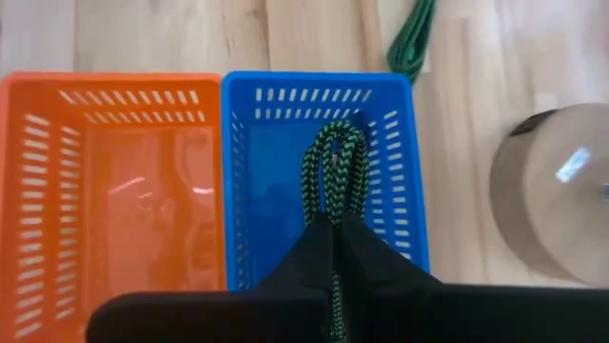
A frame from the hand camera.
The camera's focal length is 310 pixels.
**Question:** which is nearer, the surface at (50, 161) or the surface at (516, 183)
**Answer:** the surface at (50, 161)

**Question:** Report the depth value at the surface at (135, 268). (Unit: mm) Roughly is fine. Say it as you would aloud.
**Answer:** two hundred four millimetres

**Question:** Give me the range from the camera to the surface at (89, 258). (Unit: mm) Roughly is fine. Say it as you would aloud.
**Answer:** two hundred one millimetres

**Question:** What's the distance between the surface at (271, 264) and the surface at (175, 116) (mm)? Roughly is fine. Say it as you would aloud.
**Answer:** one hundred twenty millimetres

**Question:** Guess how far the surface at (175, 116) is from the lens. (Unit: mm) Roughly is fine. Say it as you would aloud.
**Answer:** two hundred six millimetres

**Question:** So how far away from us is the surface at (271, 264) in this picture (mm)? Roughly is fine. Say it as you would aloud.
**Answer:** two hundred fourteen millimetres

